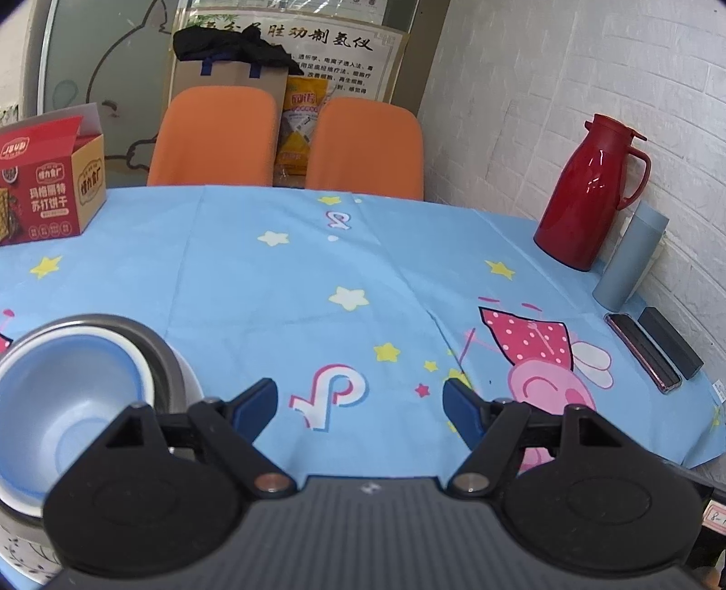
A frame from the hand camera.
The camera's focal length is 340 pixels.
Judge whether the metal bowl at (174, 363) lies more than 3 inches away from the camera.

Yes.

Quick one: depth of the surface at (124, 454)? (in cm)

About 5.6 centimeters from the camera.

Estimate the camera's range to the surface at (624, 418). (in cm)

Somewhere near 26.3 centimeters.

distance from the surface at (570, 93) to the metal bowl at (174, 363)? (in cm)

They're about 88.5 centimeters apart.

